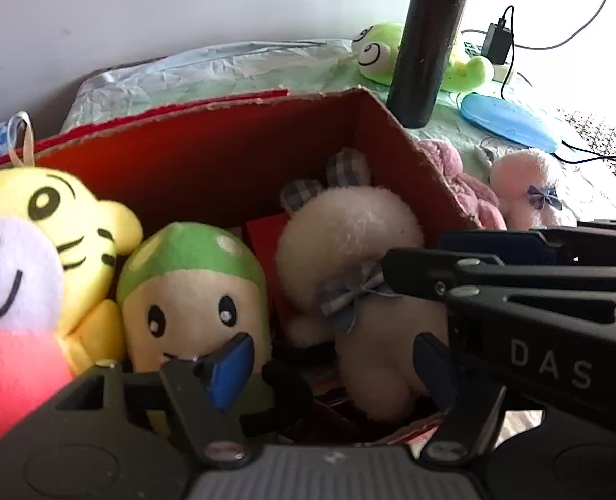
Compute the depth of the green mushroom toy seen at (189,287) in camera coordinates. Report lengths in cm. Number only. 15.6
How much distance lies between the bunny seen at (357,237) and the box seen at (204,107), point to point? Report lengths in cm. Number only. 11.3
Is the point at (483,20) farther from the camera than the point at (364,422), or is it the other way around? point at (483,20)
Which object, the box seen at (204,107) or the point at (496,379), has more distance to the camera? box seen at (204,107)
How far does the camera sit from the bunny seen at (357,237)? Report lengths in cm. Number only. 17.4
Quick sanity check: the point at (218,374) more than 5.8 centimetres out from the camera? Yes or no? Yes
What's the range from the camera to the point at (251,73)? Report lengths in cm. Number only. 47.8
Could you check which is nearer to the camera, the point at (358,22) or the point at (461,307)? point at (461,307)
